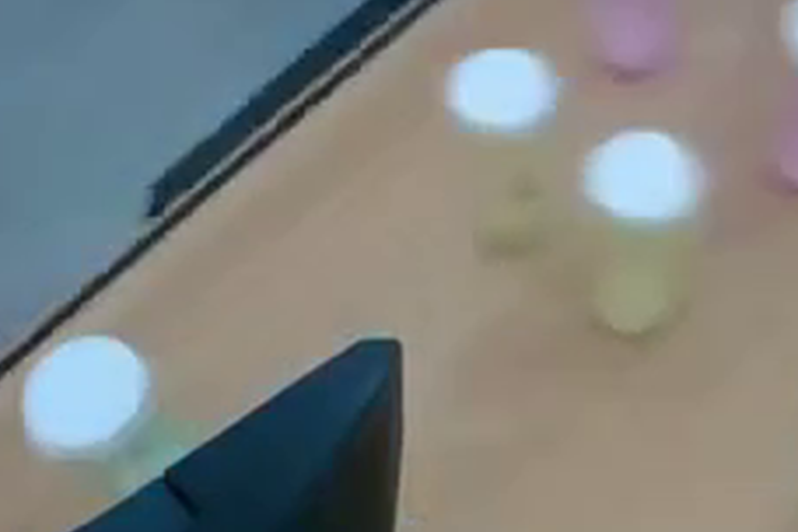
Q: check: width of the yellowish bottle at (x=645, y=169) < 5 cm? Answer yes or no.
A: yes
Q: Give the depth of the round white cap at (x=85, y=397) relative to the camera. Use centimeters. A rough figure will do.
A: about 24 cm
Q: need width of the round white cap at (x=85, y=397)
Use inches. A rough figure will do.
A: about 1 in
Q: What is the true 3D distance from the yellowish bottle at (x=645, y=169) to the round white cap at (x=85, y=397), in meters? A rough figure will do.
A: about 0.14 m
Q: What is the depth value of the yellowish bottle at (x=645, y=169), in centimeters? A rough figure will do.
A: about 27 cm
